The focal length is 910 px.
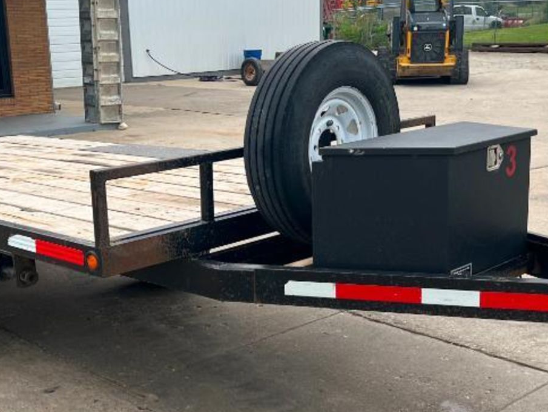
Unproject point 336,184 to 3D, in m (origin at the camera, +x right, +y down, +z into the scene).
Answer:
(0.21, -0.07, 3.16)

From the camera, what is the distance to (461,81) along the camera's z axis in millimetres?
22187

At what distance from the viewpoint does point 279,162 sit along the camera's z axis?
3.43 m

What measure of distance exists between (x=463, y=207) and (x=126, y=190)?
2.14 meters

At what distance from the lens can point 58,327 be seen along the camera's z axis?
542 cm

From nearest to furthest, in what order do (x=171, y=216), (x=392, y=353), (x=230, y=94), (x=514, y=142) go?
1. (x=514, y=142)
2. (x=171, y=216)
3. (x=392, y=353)
4. (x=230, y=94)

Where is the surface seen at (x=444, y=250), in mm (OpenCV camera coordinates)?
(570, 150, 3068)

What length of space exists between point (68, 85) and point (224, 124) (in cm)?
994

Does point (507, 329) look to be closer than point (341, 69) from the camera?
No

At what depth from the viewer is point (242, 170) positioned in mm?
5266

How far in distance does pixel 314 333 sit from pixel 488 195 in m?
2.21

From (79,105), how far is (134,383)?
15.4 metres

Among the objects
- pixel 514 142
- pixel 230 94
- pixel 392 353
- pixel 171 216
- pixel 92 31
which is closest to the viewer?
pixel 514 142

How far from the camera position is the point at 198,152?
4.31 meters

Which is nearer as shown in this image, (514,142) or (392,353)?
(514,142)

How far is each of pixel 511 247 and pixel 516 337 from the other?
192 centimetres

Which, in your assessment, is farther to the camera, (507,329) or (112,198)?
(507,329)

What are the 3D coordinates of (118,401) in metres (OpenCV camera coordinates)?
(-0.76, 0.95, 4.33)

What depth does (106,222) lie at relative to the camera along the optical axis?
3.32 meters

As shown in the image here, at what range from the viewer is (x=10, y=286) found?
6.34 metres

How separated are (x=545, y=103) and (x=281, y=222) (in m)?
15.3

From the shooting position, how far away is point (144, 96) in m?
21.8

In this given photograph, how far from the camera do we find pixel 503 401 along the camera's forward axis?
430 centimetres
